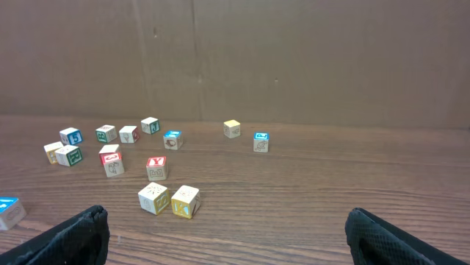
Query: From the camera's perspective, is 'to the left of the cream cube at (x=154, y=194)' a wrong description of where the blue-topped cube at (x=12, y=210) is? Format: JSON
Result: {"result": "no"}
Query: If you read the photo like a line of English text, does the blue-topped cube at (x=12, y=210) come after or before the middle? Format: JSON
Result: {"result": "before"}
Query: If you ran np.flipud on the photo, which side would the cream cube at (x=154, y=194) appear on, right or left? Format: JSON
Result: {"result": "left"}
